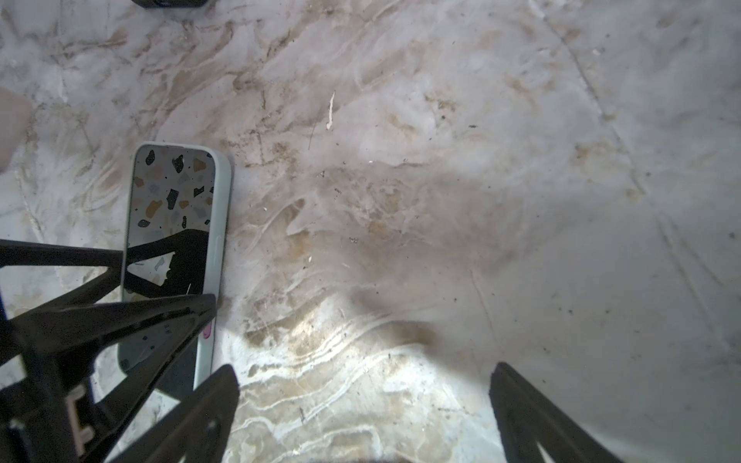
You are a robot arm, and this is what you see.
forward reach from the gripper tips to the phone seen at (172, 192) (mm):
94
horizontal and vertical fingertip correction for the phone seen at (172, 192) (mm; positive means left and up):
(119, 34)
